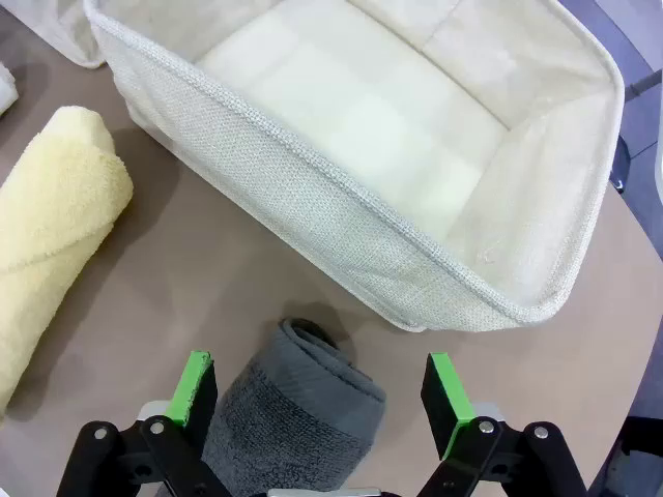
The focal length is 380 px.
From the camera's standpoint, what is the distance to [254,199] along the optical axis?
199 mm

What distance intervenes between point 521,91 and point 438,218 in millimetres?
134

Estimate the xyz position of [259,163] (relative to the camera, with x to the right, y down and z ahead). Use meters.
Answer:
(-0.031, -0.040, 0.155)

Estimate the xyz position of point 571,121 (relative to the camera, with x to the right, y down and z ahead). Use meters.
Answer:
(0.164, -0.093, 0.211)

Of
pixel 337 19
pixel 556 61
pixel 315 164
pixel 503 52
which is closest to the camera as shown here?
pixel 315 164

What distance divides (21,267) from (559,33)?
0.366 metres

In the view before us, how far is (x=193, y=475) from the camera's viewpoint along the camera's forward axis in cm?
7.0

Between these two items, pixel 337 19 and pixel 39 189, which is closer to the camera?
pixel 39 189

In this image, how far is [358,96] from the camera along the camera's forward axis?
0.880ft

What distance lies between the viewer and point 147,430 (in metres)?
0.084

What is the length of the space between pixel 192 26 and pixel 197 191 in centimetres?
12.1

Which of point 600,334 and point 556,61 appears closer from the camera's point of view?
point 556,61

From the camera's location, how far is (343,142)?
260mm

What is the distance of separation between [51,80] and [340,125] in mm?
243

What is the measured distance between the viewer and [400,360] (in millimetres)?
248

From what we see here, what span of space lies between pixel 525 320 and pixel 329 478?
114 millimetres

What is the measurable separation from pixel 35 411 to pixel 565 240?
353mm

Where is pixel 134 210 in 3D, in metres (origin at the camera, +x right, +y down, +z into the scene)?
(-0.131, -0.031, 0.224)

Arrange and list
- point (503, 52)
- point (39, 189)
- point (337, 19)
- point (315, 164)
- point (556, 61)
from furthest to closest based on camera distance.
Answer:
point (337, 19), point (503, 52), point (556, 61), point (39, 189), point (315, 164)

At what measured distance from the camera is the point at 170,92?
0.465 feet

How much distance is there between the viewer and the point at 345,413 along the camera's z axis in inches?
6.20

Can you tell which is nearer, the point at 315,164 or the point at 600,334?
the point at 315,164

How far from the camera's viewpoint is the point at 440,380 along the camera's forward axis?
0.114 metres
